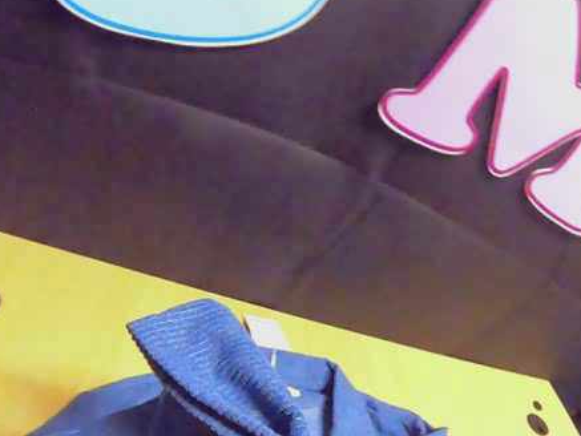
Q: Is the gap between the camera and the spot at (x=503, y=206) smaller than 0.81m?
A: yes
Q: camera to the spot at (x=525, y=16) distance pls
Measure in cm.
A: About 35.8cm from the camera.
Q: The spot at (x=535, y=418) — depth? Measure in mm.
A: Maybe 530mm.
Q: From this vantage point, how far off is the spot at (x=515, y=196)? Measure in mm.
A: The spot at (x=515, y=196) sits about 482mm away.
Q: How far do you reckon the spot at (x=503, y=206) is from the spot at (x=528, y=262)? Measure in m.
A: Roughly 0.125m in a straight line.
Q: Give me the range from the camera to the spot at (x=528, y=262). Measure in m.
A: 0.542m or so.
